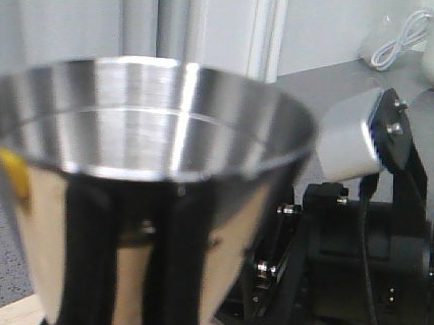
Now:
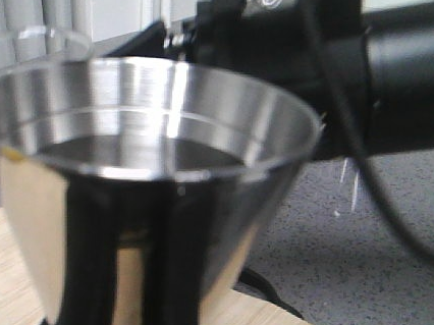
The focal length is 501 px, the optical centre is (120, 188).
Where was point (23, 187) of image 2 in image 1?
moved
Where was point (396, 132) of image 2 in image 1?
moved
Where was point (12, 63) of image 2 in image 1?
hidden
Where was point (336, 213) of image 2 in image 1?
out of view
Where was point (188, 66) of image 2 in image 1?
moved
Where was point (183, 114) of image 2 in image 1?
moved
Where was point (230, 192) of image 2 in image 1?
on the gripper
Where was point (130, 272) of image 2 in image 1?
moved
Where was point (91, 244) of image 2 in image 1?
on the gripper
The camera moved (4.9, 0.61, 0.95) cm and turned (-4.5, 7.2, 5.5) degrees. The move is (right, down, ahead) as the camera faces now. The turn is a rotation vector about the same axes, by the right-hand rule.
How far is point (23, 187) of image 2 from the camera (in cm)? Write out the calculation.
In image 1: it moved, so can't triangulate
Estimated depth ≈ 6.4 cm
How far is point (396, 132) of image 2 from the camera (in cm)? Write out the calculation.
In image 1: it moved, so can't triangulate
Estimated depth ≈ 19.0 cm
